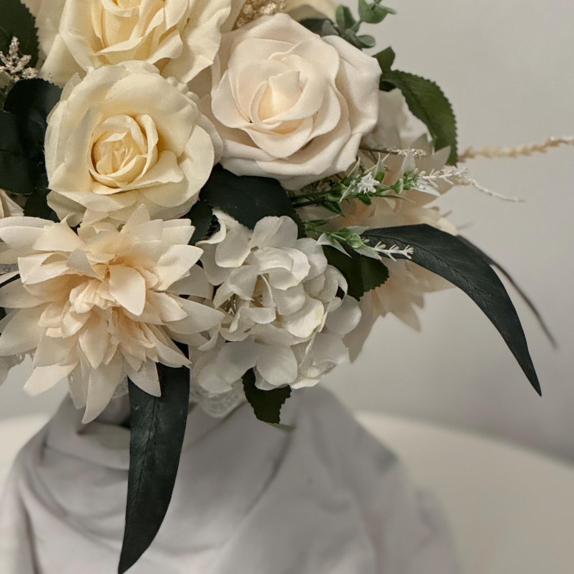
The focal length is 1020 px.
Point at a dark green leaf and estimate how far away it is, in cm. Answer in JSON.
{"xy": [466, 279], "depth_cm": 49.3}
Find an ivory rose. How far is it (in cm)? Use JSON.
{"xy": [291, 101], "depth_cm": 48.9}
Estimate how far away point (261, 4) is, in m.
0.533
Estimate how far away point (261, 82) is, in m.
0.491
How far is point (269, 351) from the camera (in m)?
0.496
